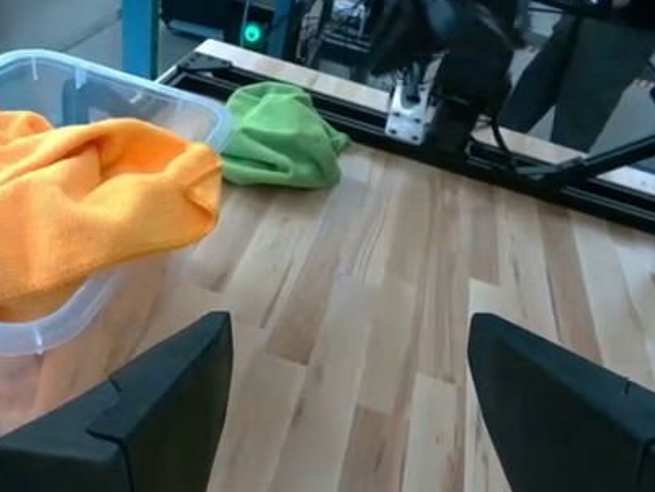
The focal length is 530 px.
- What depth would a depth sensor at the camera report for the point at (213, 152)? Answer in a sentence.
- From the look of it, the point at (213, 152) is 13.7 inches from the camera.
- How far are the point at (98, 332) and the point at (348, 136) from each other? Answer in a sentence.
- The point at (98, 332) and the point at (348, 136) are 18.7 inches apart.
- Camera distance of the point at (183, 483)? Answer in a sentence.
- Relative to the camera, the point at (183, 483) sits at a depth of 3.0 inches.
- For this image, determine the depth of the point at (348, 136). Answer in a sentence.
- The point at (348, 136) lies at roughly 27.9 inches from the camera.
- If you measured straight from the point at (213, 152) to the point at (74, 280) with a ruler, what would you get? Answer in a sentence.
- The point at (74, 280) lies at a distance from the point at (213, 152) of about 5.2 inches.
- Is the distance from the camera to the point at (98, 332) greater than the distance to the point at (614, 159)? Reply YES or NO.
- NO.
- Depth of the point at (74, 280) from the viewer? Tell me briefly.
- The depth of the point at (74, 280) is 9.9 inches.
